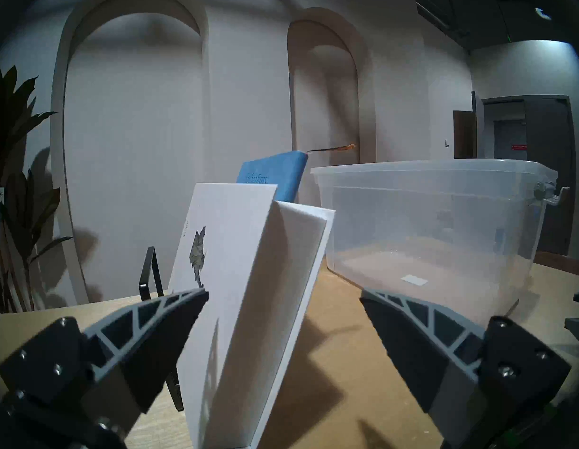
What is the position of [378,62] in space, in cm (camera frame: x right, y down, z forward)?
(73.7, -133.5, 173.4)

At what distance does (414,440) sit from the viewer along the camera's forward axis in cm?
14.6

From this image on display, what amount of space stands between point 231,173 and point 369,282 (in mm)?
1088

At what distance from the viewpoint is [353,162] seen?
197.7 cm

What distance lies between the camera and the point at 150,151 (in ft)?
3.997

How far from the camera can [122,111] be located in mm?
1113

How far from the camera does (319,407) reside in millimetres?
192

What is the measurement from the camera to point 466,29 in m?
2.438

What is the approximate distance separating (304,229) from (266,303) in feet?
0.140

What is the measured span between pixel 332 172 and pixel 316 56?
174.2 cm

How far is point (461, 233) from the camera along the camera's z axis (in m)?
0.247

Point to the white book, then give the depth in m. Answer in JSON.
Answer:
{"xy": [232, 289], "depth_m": 0.121}

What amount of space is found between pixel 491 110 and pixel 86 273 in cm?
648.9

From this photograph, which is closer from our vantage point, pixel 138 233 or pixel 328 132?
pixel 138 233

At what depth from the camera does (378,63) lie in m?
1.736

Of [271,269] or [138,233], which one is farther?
[138,233]

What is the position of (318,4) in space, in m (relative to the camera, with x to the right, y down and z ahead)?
(0.212, -1.568, 1.399)

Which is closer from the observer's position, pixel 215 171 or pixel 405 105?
pixel 215 171
